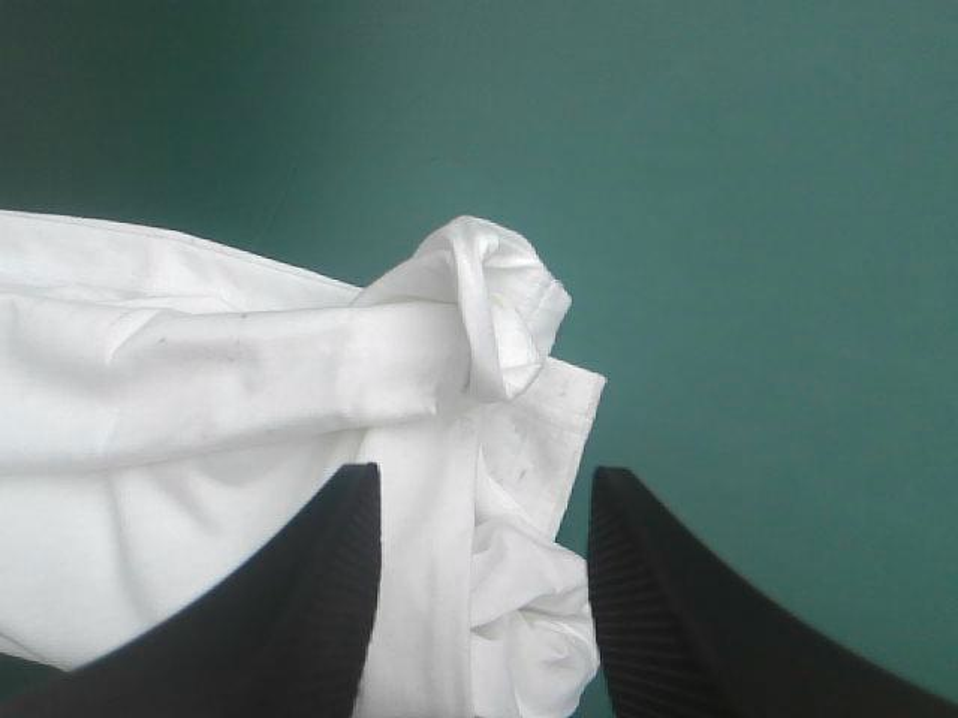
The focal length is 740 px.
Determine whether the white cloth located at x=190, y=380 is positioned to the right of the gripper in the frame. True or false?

false

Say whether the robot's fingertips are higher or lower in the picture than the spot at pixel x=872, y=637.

higher

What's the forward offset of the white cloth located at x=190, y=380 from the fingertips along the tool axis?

~0.125m

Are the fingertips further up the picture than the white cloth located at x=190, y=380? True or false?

false

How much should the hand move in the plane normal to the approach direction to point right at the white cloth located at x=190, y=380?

left 0.099m / down 0.034m

